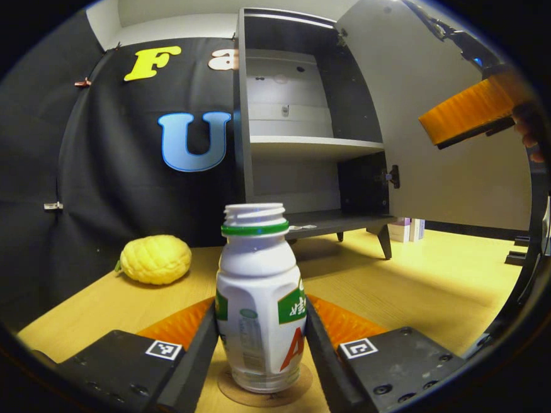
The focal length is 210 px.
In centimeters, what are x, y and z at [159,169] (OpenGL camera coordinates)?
(-28.7, 10.6, -43.2)

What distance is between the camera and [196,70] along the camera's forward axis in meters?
0.418

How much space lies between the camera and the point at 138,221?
0.434 m

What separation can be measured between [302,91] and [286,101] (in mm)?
53

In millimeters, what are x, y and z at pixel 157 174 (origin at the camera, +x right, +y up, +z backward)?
(-292, 90, -432)

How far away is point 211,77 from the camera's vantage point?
429 millimetres

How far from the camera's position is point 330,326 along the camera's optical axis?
91 mm

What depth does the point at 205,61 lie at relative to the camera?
419 mm

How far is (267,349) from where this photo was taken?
85 mm

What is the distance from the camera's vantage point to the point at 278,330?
8.8cm

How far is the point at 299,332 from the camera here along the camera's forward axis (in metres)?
0.096

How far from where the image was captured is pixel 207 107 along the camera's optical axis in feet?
1.435

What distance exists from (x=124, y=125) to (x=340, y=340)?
64.3cm

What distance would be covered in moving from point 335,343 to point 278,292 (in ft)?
0.146

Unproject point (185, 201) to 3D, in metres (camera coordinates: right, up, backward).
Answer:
(-0.216, 0.013, -0.450)

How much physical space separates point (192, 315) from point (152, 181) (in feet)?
1.451

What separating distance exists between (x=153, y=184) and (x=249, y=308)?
46.6cm

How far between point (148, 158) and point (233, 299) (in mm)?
487
